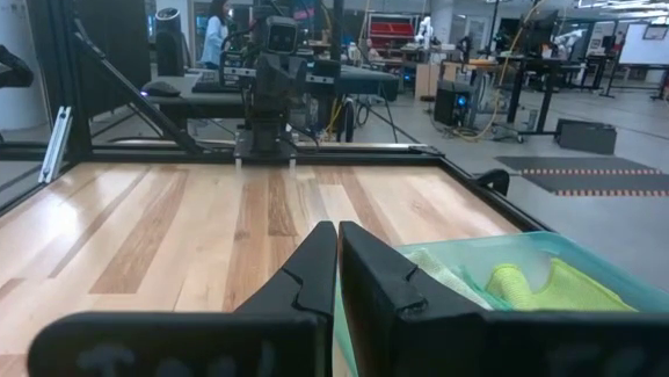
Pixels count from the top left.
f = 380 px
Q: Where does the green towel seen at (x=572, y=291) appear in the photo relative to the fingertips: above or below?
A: below
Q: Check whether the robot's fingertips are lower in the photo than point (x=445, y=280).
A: no
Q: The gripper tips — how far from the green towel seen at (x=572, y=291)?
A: approx 12.7 inches
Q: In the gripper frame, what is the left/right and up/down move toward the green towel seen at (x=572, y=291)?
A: right: 8.9 inches, then down: 6.1 inches
